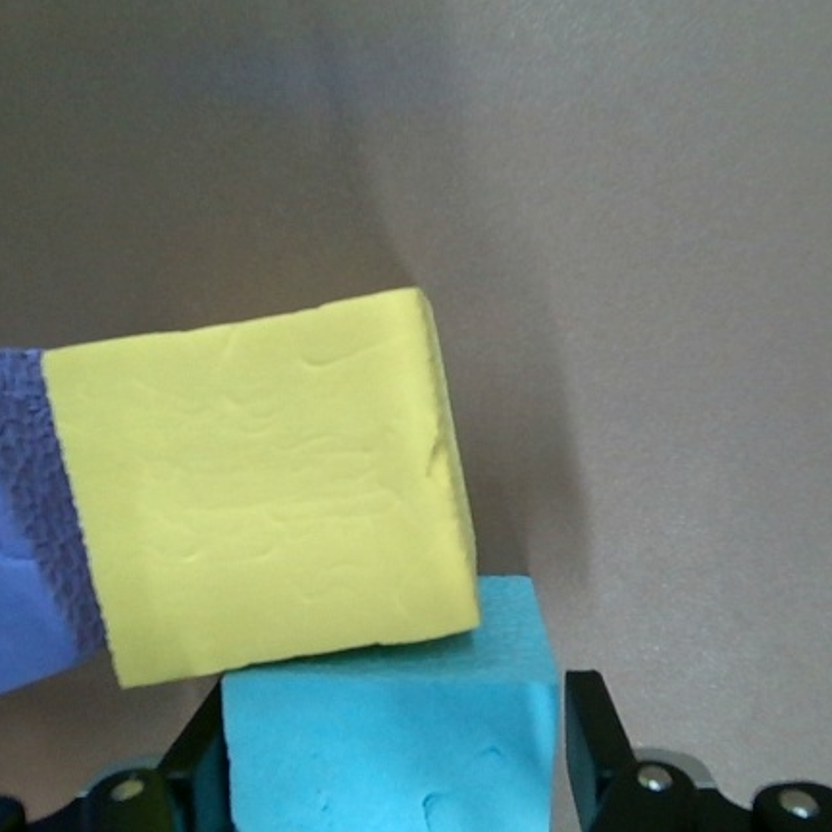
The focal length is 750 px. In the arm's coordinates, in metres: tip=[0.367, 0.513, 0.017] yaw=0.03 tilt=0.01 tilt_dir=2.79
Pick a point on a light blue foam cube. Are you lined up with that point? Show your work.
Light blue foam cube: pixel (390, 765)
Going straight down, the gripper lands at: (411, 698)
Gap right in the image ≈ -0.001 m
Gap up in the image ≈ 0.006 m, after correcting for the viewing angle (in raw pixels, the point is below the landing spot)
Image right, in the arm's axes = (cos(yaw), sin(yaw)) = (cos(0.03), sin(0.03)) = (1.000, 0.030)
Image up, in the arm's axes = (-sin(yaw), cos(yaw)) = (-0.030, 1.000)
Move = gap right × image right + gap up × image up = -0.001 × (1.000, 0.030) + 0.006 × (-0.030, 1.000) = (-0.001, 0.006) m
New position = tip + move = (0.367, 0.513) + (-0.001, 0.006) = (0.366, 0.519) m
Distance to move = √((-0.001)² + 0.006²) = 0.006 m
Lined up (within 0.02 m)? 0.006 < 0.02, so yes
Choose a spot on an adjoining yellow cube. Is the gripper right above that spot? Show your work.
Adjoining yellow cube: pixel (266, 467)
Going straight down, the gripper lands at: (411, 698)
Gap right in the image ≈ -0.020 m
Gap up in the image ≈ 0.058 m
Image right, in the arm's axes = (cos(yaw), sin(yaw)) = (cos(0.03), sin(0.03)) = (1.000, 0.030)
Image up, in the arm's axes = (-sin(yaw), cos(yaw)) = (-0.030, 1.000)
Move = gap right × image right + gap up × image up = -0.020 × (1.000, 0.030) + 0.058 × (-0.030, 1.000) = (-0.022, 0.057) m
New position = tip + move = (0.367, 0.513) + (-0.022, 0.057) = (0.345, 0.570) m
Distance to move = √((-0.022)² + 0.057²) = 0.061 m
Lined up (within 0.02 m)? 0.061 ≥ 0.02, so no
